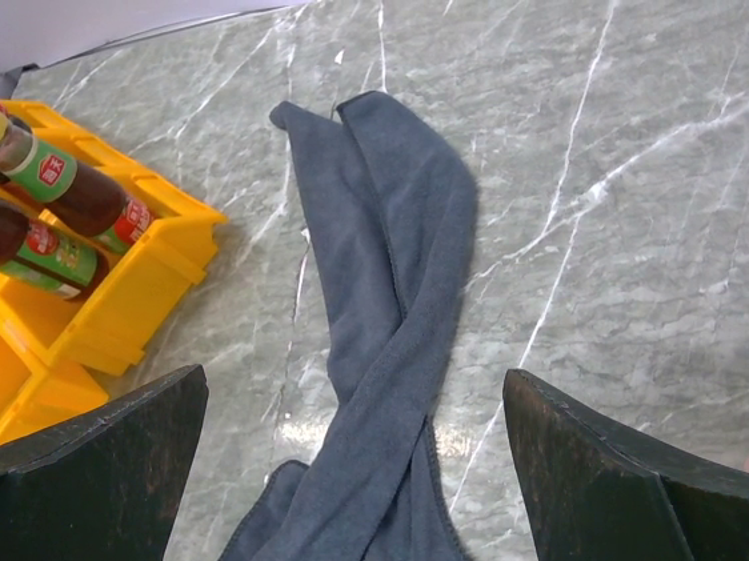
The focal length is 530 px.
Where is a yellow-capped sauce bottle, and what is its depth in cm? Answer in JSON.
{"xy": [76, 192], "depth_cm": 38.7}
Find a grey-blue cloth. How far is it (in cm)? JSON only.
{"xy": [347, 552], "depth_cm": 33.0}
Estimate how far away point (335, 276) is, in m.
0.414
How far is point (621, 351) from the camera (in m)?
0.336
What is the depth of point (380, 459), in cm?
34.3
